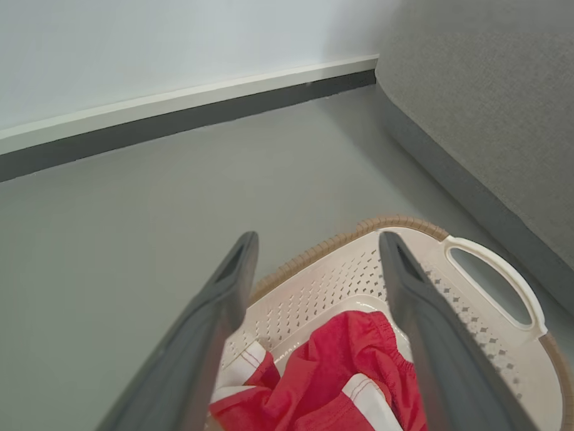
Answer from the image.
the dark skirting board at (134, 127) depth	46 cm
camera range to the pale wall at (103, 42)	37 cm
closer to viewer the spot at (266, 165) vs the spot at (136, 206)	the spot at (136, 206)
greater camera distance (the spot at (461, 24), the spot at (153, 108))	the spot at (153, 108)
